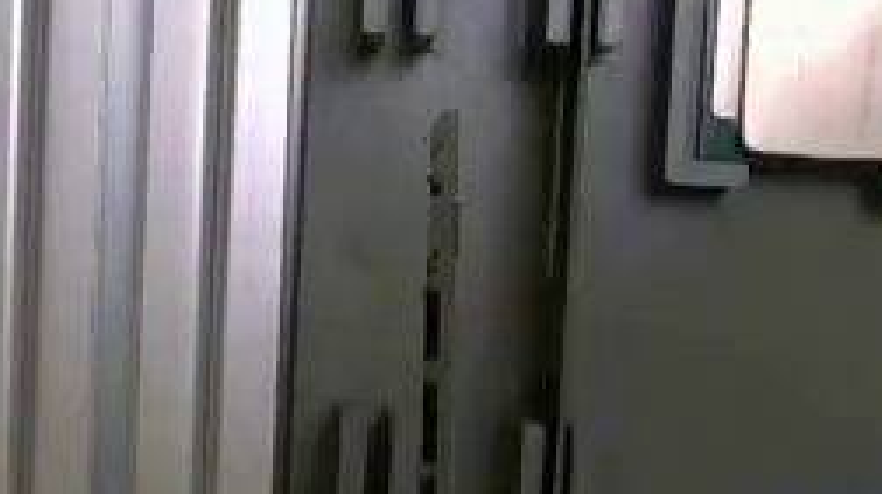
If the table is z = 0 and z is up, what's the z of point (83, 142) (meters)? Approx. 0.000 meters
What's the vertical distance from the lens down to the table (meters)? Approx. 0.299 meters
